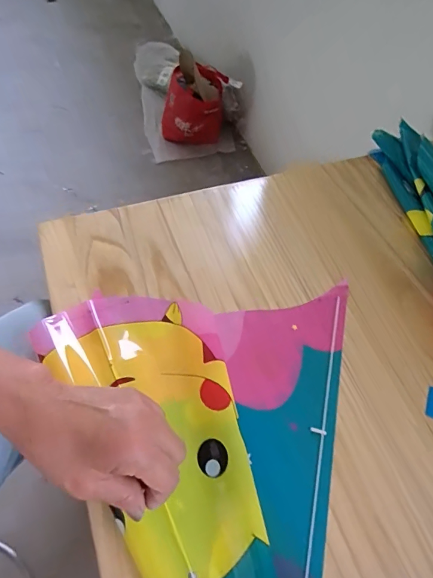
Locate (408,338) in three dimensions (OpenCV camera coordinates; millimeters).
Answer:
(256, 66, 505)

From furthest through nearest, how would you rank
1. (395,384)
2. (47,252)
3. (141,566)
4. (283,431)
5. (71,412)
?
(47,252) → (395,384) → (283,431) → (141,566) → (71,412)

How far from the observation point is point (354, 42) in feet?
4.115

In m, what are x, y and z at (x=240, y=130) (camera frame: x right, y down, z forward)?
(0.091, -0.592, 1.421)

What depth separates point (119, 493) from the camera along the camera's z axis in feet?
0.908

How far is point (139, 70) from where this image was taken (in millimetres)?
1485

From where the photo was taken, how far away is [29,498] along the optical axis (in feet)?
2.661

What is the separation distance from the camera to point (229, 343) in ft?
1.548

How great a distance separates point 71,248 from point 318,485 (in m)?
0.430

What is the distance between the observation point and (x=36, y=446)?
25.9cm

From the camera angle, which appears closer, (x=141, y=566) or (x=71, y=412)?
(x=71, y=412)

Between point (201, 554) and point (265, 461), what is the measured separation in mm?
108

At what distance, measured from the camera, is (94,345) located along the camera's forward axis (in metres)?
0.462

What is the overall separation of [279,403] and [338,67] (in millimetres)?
1280

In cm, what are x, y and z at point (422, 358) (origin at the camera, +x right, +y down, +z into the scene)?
(26.6, 9.0, 49.1)

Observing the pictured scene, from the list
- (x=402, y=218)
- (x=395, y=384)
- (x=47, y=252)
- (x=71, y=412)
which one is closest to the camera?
(x=71, y=412)

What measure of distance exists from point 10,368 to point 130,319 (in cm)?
21.3

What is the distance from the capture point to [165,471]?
0.917ft

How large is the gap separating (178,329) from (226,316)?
0.064 m

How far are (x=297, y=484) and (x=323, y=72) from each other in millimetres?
1348

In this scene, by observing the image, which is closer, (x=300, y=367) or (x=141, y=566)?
(x=141, y=566)

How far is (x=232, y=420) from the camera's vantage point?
0.417m

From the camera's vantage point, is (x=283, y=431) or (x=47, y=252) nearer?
(x=283, y=431)
